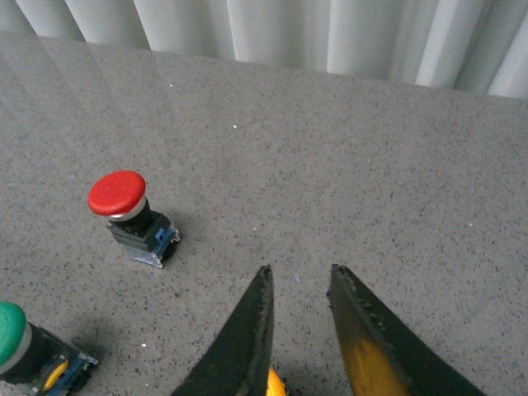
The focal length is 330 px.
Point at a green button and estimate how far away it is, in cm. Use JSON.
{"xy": [11, 313], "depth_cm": 17.4}
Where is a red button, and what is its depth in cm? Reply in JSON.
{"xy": [114, 195], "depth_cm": 22.0}
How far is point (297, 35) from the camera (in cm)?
44.9
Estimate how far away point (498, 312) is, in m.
0.217
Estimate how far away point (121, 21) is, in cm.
51.5
